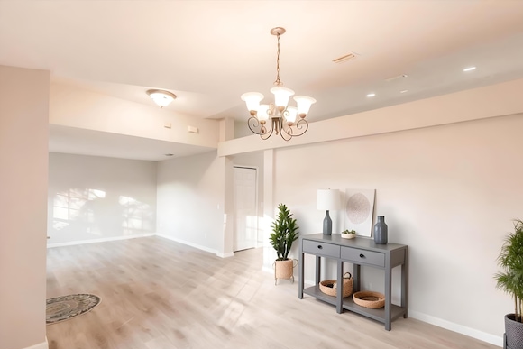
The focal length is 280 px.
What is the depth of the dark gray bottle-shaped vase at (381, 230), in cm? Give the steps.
Endpoints: (380, 215), (380, 244)
Physical span ~ 34.5 cm
Span in the image = 244 - 215 = 29 px
Depth = focal length * physical span / span in the image = 280 * 34.5 / 29 = 333.1 cm
